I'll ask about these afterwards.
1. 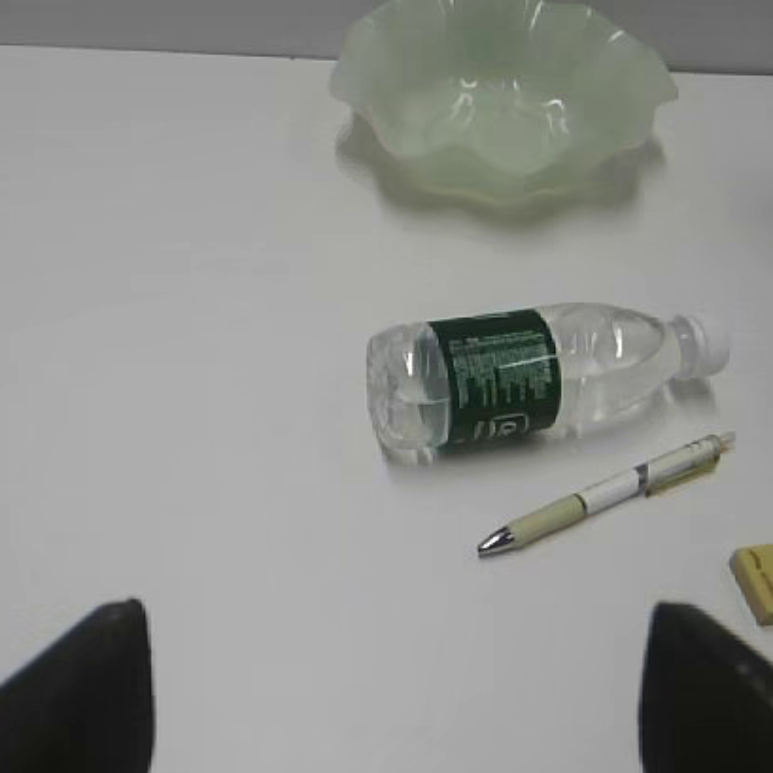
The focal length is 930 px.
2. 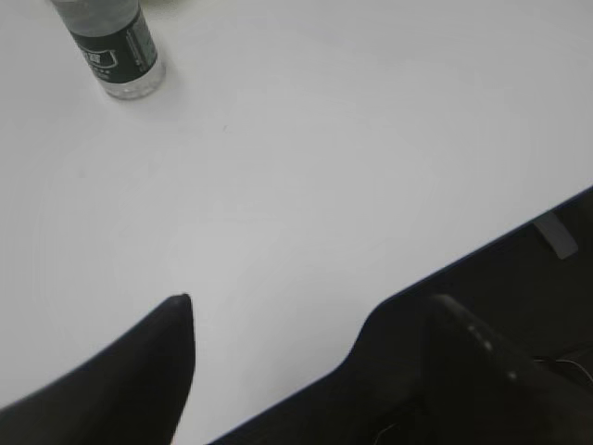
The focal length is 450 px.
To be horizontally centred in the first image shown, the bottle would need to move left.
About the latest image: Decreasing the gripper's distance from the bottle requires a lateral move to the left.
